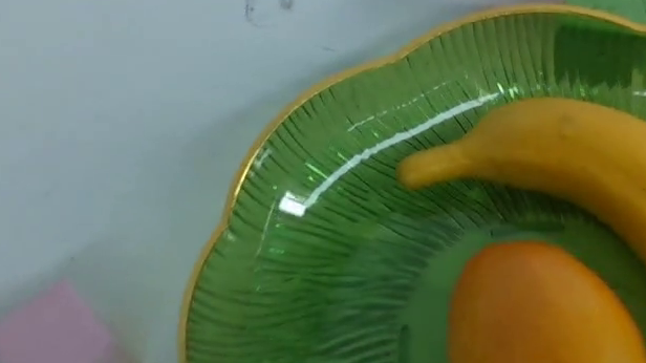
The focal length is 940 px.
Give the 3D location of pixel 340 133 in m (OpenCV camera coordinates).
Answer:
(0.006, -0.018, 0.358)

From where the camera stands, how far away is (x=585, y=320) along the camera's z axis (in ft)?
0.934

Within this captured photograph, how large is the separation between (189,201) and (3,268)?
8.0cm

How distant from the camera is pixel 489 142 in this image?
0.350 m

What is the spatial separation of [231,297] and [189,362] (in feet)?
0.101

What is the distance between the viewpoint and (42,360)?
1.081 ft

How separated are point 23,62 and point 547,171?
24.4 centimetres

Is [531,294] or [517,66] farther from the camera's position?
[517,66]

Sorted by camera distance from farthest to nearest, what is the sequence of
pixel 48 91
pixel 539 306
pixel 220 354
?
pixel 48 91, pixel 220 354, pixel 539 306

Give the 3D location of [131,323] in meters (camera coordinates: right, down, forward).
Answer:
(-0.075, 0.056, 0.366)

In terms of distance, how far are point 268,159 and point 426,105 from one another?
0.219ft

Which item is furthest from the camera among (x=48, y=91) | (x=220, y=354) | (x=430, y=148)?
(x=48, y=91)

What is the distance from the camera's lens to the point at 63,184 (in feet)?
1.317

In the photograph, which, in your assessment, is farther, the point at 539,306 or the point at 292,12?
the point at 292,12

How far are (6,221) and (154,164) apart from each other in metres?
0.066

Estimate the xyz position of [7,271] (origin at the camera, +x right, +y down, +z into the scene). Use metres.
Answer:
(-0.129, 0.037, 0.383)

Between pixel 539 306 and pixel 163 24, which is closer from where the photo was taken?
pixel 539 306

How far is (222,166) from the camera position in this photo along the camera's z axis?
15.65 inches

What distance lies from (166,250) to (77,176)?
55 millimetres

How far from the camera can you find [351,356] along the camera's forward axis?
1.134 feet

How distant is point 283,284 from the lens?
1.141 feet

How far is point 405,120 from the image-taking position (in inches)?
14.42

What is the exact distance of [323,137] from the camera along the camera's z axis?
35.5 centimetres
